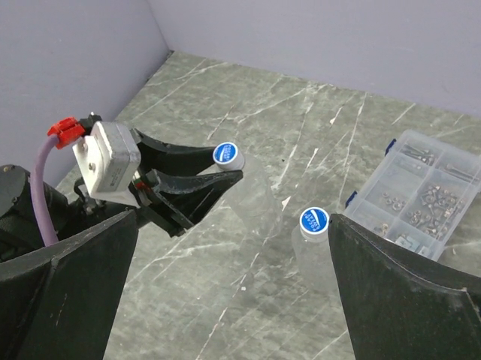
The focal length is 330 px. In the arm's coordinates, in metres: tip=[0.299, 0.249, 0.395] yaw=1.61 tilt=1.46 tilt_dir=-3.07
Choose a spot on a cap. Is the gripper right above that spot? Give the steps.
Cap: at (227, 155)
Spot straight below the gripper: (316, 336)
Gap right in the image ~ -0.054 m
Gap up in the image ~ 0.153 m
Image right, in the arm's axes = (cos(yaw), sin(yaw)) = (cos(1.61), sin(1.61)) = (-0.039, 0.999)
Image up, in the arm's axes = (-sin(yaw), cos(yaw)) = (-0.999, -0.039)
Move = gap right * image right + gap up * image up = -0.054 * (-0.039, 0.999) + 0.153 * (-0.999, -0.039) = (-0.151, -0.060) m
Target = tip + move = (0.299, 0.249) + (-0.151, -0.060) = (0.148, 0.189) m
Length of the move = sqrt((-0.151)**2 + (-0.060)**2) = 0.162 m
Lined up (within 0.02 m)? 0.162 >= 0.02, so no
